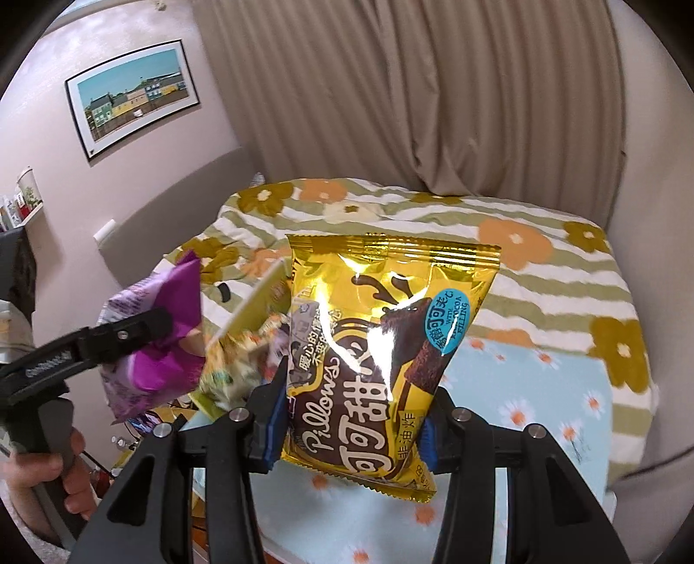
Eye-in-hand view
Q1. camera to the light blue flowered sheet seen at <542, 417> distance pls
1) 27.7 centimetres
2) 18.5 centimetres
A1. 1

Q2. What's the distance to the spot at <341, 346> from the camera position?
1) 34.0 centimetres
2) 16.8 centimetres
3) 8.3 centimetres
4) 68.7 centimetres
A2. 3

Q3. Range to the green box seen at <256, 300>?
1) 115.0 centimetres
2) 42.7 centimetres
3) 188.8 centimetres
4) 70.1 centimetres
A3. 2

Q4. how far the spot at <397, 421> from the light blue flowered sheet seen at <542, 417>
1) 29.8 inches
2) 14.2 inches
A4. 2

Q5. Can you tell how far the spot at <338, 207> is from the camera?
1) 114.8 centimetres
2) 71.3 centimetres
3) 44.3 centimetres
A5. 1

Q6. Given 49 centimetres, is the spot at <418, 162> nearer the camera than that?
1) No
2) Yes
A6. 1

